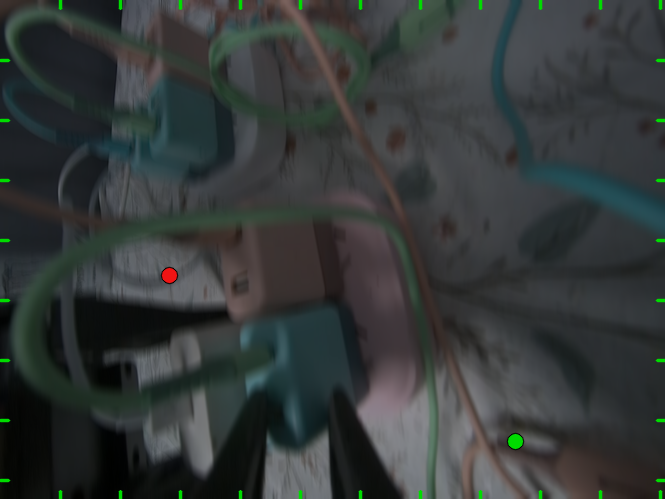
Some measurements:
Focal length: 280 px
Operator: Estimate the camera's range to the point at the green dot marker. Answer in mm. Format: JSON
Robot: {"answer_mm": 121}
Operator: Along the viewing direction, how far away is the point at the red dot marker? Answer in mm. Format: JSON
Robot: {"answer_mm": 306}
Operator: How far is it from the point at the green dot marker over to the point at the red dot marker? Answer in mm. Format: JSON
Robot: {"answer_mm": 323}
